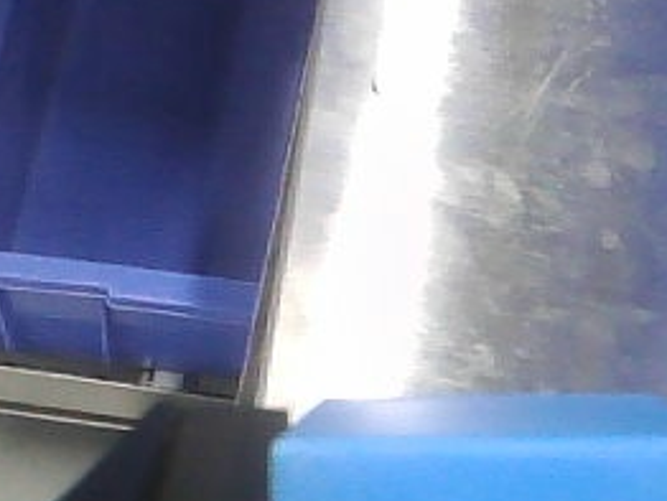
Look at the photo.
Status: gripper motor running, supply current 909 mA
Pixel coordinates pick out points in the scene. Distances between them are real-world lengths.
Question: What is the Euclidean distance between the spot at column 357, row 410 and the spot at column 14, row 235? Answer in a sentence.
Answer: The spot at column 357, row 410 and the spot at column 14, row 235 are 92.4 cm apart.

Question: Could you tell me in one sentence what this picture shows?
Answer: It is a close view of a scuffed, shiny metal surface beside a dark blue plastic bin, with a bright blue object poking in at the bottom right.

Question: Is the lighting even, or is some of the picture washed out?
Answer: It is uneven, with a strong white glare washing out a strip down the middle.

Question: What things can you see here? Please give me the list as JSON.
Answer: ["dark blue plastic bin", "shiny scuffed metal surface", "bright blue object at the bottom edge", "grey surface at the bottom left"]

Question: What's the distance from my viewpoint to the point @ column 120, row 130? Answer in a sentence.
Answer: Measured from the camera, the point @ column 120, row 130 is 107.9 cm away.

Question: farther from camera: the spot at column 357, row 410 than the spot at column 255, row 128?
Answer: Nope.

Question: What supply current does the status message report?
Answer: The status message reports a supply current of 909 mA.

